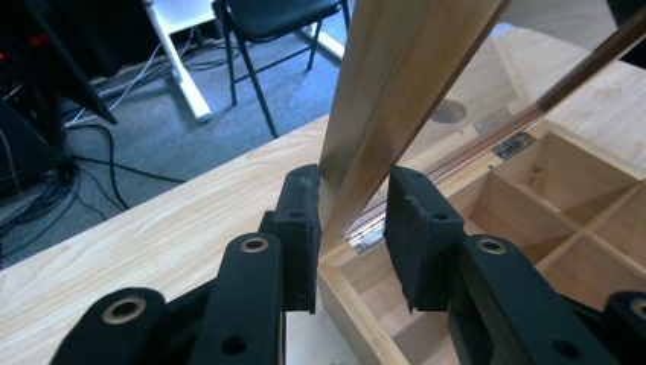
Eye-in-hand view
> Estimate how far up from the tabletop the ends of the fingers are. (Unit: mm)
~170 mm
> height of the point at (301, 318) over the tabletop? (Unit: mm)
~0 mm
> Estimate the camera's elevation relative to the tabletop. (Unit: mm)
~262 mm
